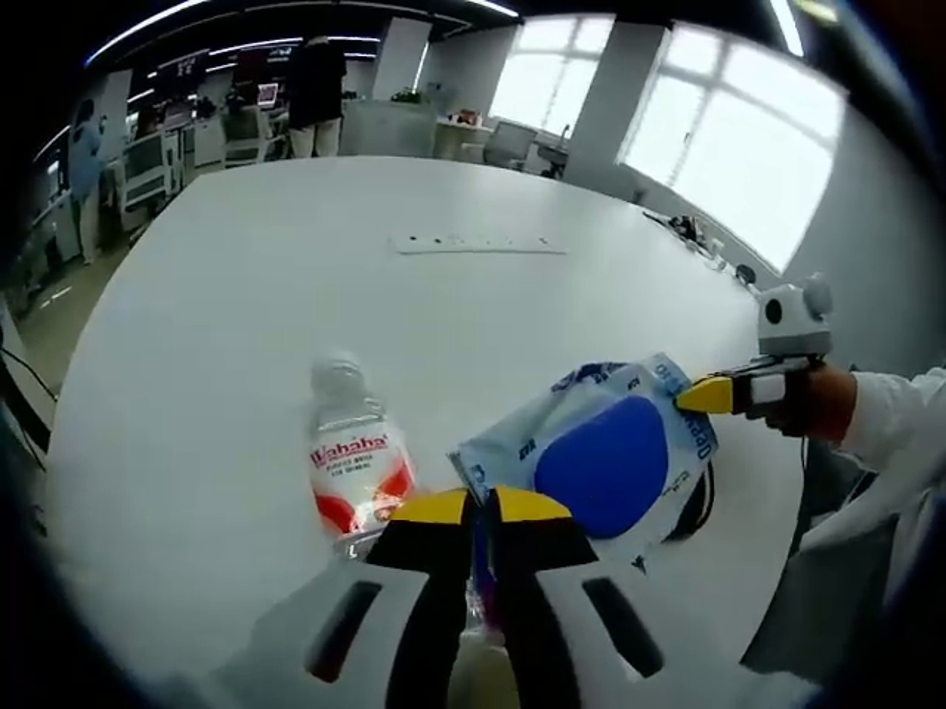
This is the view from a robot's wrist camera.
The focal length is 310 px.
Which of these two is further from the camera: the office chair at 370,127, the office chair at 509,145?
the office chair at 509,145
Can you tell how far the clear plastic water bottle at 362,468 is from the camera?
12 centimetres
